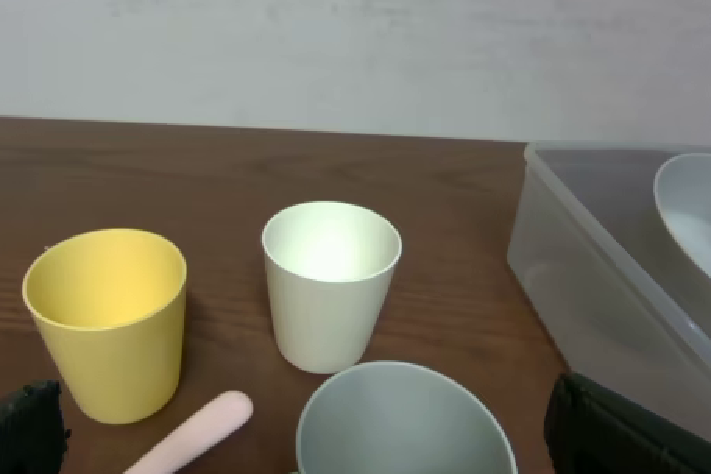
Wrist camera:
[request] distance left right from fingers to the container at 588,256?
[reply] Right 0.165 m.
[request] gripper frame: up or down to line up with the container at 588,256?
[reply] Down.
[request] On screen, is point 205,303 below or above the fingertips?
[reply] Above.
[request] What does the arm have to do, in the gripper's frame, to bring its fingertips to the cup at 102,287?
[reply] Left 0.108 m, down 0.085 m, forward 0.169 m.
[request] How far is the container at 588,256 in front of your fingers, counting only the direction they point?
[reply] 0.175 m.
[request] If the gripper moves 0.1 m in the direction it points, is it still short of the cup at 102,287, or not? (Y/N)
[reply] Y.
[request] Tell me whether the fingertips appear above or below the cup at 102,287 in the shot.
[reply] Below.
